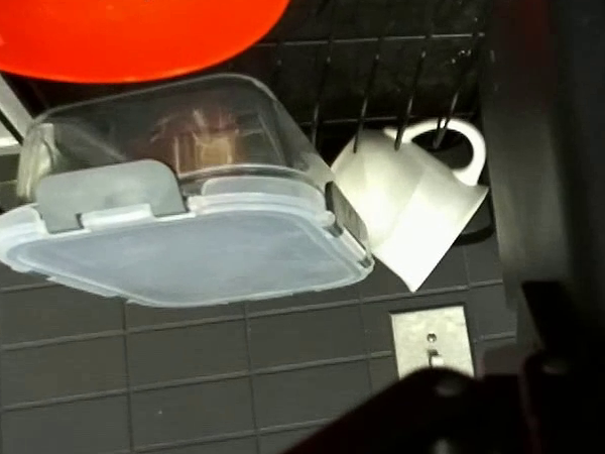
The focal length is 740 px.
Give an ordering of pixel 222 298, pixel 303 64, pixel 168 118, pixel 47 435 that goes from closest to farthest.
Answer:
pixel 168 118 → pixel 303 64 → pixel 222 298 → pixel 47 435

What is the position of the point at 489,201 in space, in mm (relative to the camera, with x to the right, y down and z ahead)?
(136, -19, 527)

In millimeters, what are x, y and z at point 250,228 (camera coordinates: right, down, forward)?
(-22, 1, 338)

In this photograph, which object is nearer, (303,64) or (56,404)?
(303,64)

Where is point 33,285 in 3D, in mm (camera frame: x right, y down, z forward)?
(-215, 48, 650)

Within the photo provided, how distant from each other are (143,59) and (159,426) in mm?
373

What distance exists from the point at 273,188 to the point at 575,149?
0.200 meters

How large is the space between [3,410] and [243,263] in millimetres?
322

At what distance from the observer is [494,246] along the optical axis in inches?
25.20

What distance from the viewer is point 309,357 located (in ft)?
2.047

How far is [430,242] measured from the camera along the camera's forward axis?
492 mm

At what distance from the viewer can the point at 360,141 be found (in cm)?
50.0

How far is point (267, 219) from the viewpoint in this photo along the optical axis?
32.6 centimetres

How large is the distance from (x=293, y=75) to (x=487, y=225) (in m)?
0.198

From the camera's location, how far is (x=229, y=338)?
631mm

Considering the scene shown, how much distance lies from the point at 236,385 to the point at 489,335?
0.217m

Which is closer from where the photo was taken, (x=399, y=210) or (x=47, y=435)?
(x=399, y=210)

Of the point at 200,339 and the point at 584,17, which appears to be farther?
the point at 200,339

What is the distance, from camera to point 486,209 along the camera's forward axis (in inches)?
21.01

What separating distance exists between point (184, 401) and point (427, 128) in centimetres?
30.0

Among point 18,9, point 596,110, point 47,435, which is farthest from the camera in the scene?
point 47,435

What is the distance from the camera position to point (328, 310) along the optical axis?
0.634 meters

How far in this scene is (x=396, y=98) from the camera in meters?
0.478
